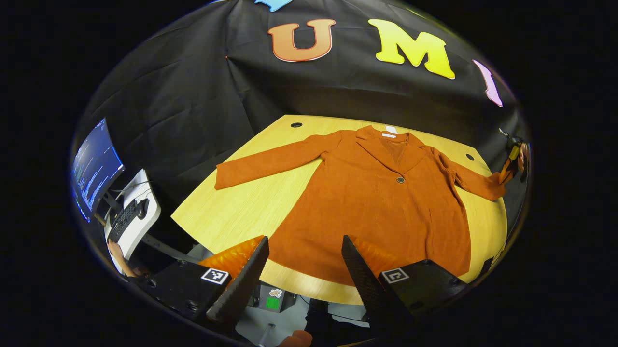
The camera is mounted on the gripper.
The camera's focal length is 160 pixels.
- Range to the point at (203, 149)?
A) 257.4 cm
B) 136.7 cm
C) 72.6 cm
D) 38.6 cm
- C
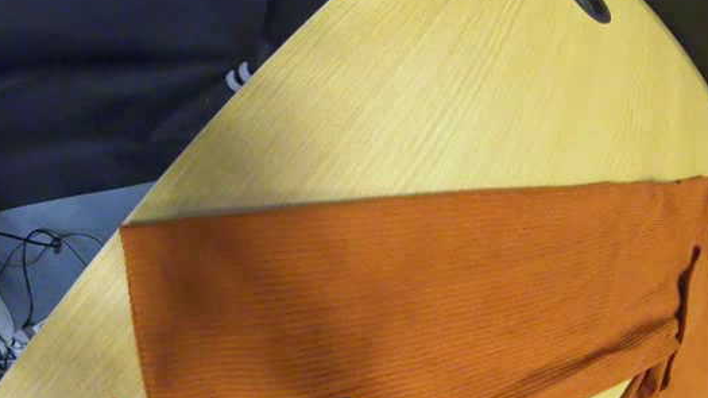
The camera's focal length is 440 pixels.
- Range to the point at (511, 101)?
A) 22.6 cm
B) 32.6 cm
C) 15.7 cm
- A
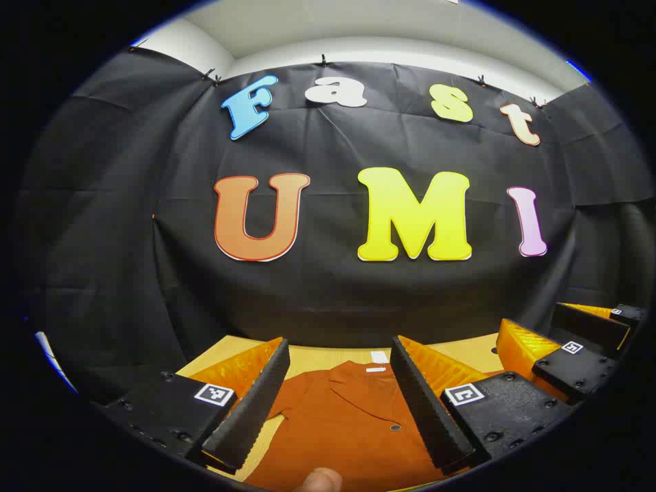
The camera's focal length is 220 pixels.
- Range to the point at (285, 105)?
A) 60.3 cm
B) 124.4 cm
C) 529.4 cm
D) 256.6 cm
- A
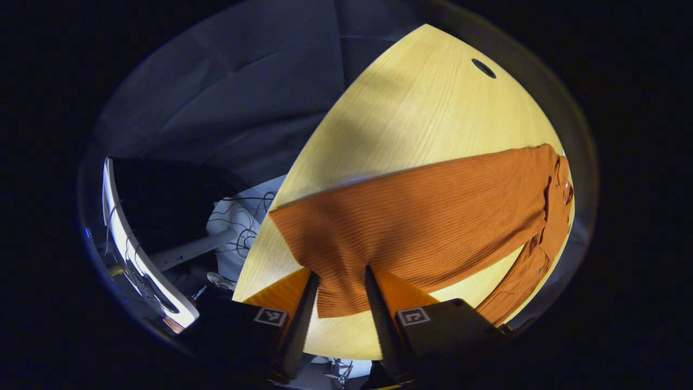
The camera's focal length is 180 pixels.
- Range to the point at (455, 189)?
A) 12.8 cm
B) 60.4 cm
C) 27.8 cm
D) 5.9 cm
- A
